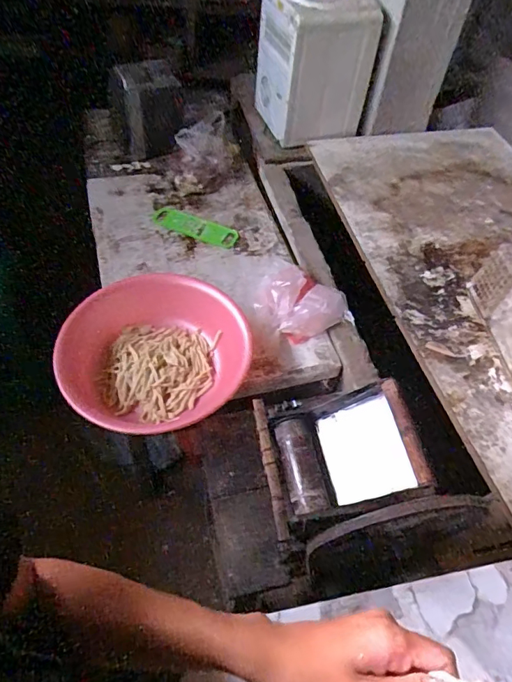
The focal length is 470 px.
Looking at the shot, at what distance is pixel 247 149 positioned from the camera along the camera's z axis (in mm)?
1688

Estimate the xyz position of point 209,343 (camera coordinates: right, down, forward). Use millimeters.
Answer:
(-115, 6, 1168)

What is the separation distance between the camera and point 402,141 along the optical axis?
6.088ft

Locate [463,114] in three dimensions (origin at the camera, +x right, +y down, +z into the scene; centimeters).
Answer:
(85.3, -93.3, 194.0)

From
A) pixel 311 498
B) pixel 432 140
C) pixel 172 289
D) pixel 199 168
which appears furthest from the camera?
pixel 432 140

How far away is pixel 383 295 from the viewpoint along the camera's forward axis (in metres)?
1.273

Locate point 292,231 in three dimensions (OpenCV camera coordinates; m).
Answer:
(0.117, -0.352, 1.511)

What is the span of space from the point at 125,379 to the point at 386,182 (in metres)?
1.143

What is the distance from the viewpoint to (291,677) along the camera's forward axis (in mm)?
313

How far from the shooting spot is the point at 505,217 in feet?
5.163

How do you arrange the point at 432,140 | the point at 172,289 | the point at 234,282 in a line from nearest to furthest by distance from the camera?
the point at 172,289, the point at 234,282, the point at 432,140

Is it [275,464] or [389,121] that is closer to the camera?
[275,464]

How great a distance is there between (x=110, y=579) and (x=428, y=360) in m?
0.950

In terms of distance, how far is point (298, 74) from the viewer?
1737mm

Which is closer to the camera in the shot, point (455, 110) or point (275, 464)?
point (275, 464)

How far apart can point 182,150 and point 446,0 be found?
3.321 feet

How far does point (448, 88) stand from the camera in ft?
6.140

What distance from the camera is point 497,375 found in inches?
44.72

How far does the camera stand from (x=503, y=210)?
5.247ft

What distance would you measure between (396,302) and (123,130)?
1226mm

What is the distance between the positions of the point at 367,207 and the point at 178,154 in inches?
25.48

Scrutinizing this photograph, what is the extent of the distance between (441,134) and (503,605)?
1.750 m

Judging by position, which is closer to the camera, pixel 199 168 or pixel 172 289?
pixel 172 289
